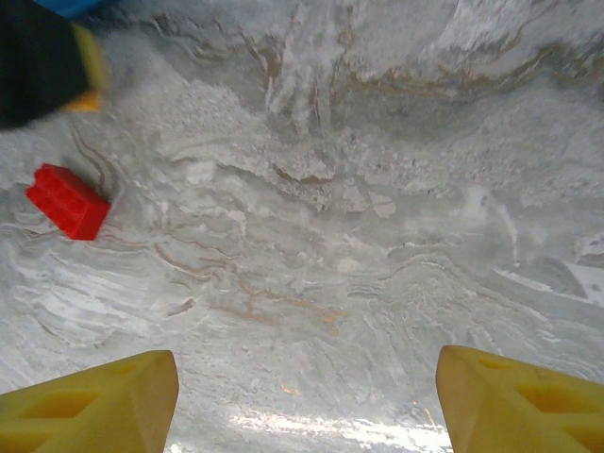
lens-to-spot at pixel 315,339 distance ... 21.1 centimetres
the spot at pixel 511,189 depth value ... 17.9 centimetres
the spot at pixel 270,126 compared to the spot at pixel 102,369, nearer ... The spot at pixel 102,369
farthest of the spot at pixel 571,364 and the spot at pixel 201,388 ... The spot at pixel 201,388
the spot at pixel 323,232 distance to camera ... 21.3 centimetres
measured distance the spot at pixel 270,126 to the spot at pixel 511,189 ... 14.0 centimetres
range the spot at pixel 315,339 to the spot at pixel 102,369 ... 14.5 centimetres
